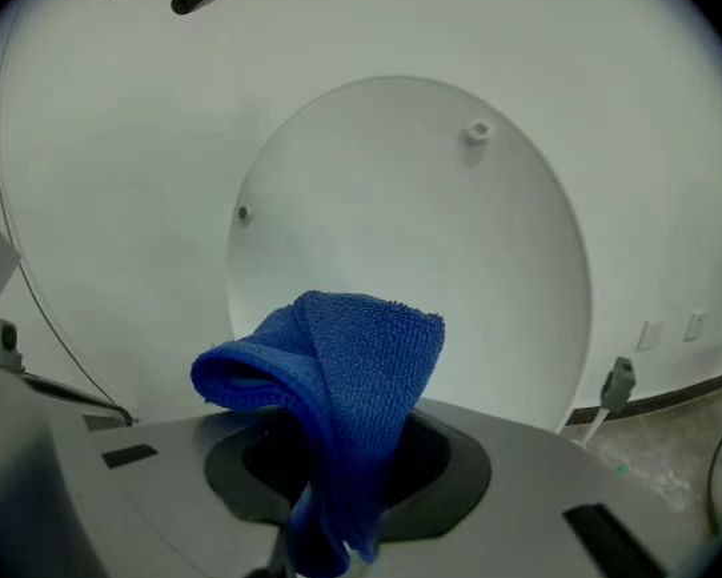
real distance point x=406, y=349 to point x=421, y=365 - 0.9cm.
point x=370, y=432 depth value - 6.8cm.
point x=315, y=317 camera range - 8.7cm.
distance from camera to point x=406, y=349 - 7.4cm.
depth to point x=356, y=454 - 6.9cm.
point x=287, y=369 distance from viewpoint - 6.4cm.
